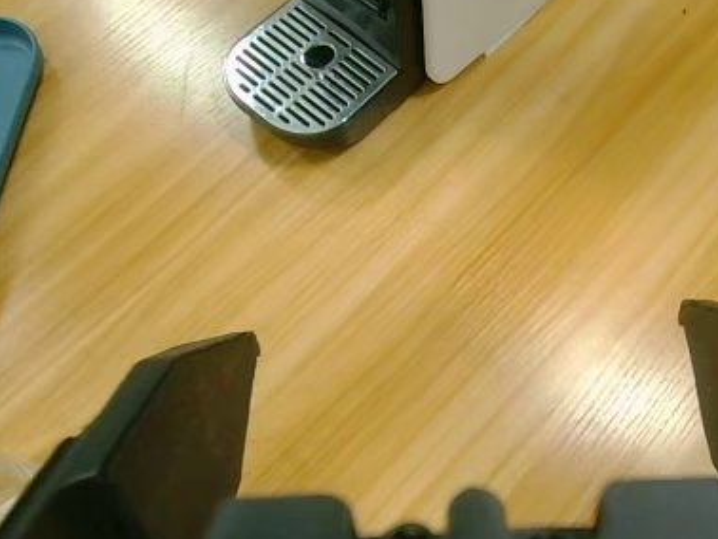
Question: am i right that the surface at column 4, row 4 is further from camera than the surface at column 126, row 175
Answer: yes

Question: hey which is further back, the surface at column 570, row 270 or the surface at column 563, row 10
Answer: The surface at column 563, row 10.

Question: Depth to the surface at column 37, row 61, please. Give it in centimetres.
Answer: 40.5 cm, roughly.

